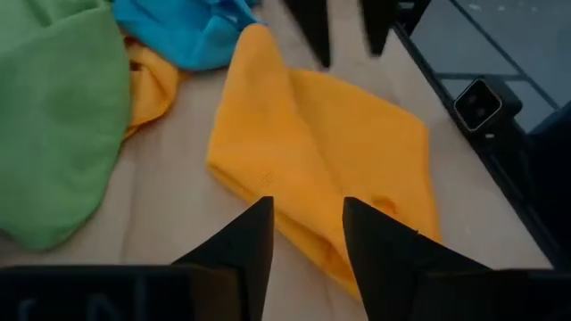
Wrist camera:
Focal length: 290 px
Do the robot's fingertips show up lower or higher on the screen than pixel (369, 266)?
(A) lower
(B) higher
(B) higher
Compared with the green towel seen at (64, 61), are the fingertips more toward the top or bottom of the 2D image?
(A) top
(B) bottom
(B) bottom
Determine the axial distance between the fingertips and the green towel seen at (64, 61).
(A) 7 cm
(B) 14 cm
(B) 14 cm
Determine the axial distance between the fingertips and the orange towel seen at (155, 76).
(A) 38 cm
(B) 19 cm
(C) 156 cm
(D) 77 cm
(B) 19 cm
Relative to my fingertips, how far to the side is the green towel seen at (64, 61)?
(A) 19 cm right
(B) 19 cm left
(B) 19 cm left
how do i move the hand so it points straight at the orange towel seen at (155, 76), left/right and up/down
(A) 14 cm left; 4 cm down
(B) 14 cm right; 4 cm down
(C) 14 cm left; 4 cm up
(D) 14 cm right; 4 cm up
(C) 14 cm left; 4 cm up
